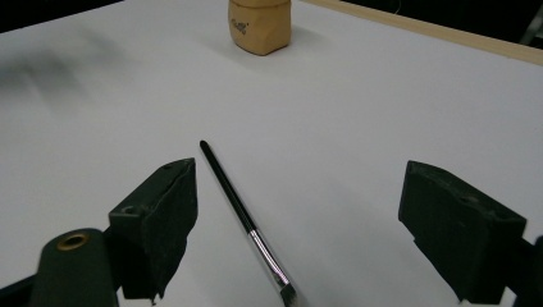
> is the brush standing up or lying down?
the brush is lying flat on the white surface.
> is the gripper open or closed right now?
it's open
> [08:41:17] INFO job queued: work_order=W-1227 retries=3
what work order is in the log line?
W-1227
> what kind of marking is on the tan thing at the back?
it has some dark, script-like lettering on it.
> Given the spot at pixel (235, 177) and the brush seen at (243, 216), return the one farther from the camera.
spot at pixel (235, 177)
